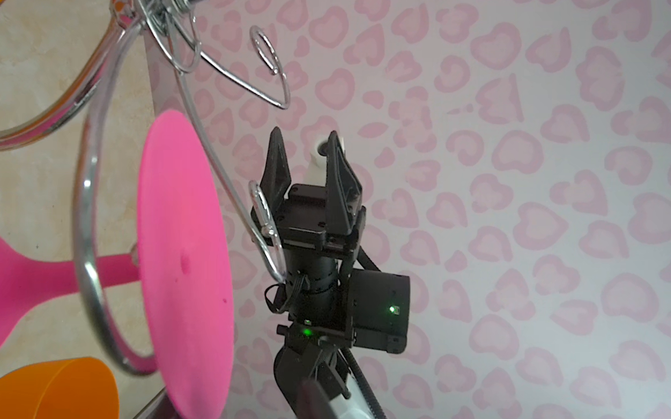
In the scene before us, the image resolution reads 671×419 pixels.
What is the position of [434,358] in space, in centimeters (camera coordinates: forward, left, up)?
(75.5, -15.8, -24.0)

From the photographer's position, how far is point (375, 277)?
42.2 cm

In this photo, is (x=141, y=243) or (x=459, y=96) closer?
(x=141, y=243)

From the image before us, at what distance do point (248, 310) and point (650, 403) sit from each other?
2.087 feet

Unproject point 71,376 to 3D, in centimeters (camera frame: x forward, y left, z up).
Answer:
(26.6, 20.1, -12.0)

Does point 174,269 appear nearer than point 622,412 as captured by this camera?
Yes

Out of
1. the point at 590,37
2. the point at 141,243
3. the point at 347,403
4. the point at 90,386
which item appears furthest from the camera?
the point at 590,37

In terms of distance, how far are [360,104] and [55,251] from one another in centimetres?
55.1

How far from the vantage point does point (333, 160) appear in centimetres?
33.4

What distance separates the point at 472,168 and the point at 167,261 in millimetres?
703

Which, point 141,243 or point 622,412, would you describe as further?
point 622,412

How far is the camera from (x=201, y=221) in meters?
0.117

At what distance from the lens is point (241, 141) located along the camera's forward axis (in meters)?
0.757

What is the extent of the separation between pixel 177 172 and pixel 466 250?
697mm

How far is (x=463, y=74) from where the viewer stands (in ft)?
2.365

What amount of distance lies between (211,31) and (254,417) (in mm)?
735

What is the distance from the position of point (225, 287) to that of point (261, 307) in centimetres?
66.5

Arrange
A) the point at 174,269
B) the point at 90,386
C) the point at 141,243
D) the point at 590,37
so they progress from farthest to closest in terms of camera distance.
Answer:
the point at 590,37 → the point at 90,386 → the point at 174,269 → the point at 141,243

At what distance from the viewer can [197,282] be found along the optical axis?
0.352ft

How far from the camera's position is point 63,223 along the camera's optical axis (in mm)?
437

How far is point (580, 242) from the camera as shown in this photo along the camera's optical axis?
73.2 cm

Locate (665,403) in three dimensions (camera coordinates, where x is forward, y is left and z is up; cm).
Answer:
(73.2, -46.8, -26.3)

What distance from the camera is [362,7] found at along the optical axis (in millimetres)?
720
